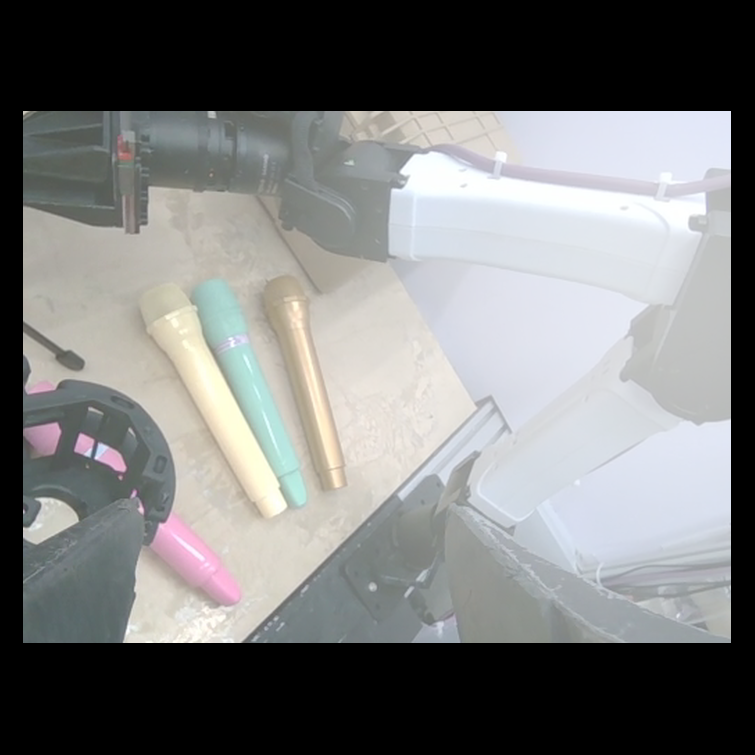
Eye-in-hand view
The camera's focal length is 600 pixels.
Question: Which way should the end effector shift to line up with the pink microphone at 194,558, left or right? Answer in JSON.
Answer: {"answer": "left"}

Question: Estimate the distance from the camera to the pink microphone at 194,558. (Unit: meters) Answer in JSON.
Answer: {"answer_m": 0.474}

